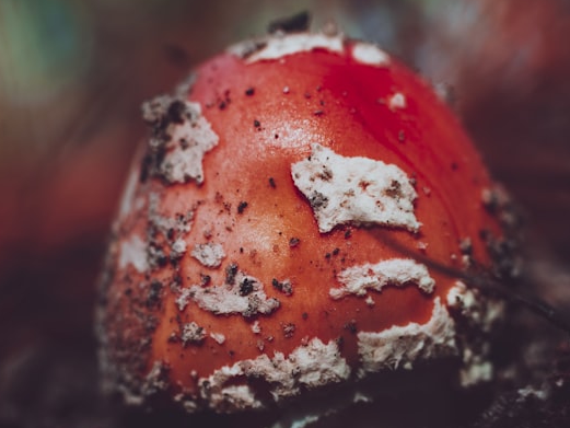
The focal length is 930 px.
> What depth would a depth sensor at the camera report for the white flake patch near (275, 377)?
0.129 m.
> What is the maximum extent of the white flake patch near (275, 377)?
0.021 m.
> What distance separates the fly agaric mushroom near (303, 259) from the camera?
0.130 m.
> Kindly provide the distance between the fly agaric mushroom near (303, 259) and the white flake patch near (275, 377).
0.017 m.
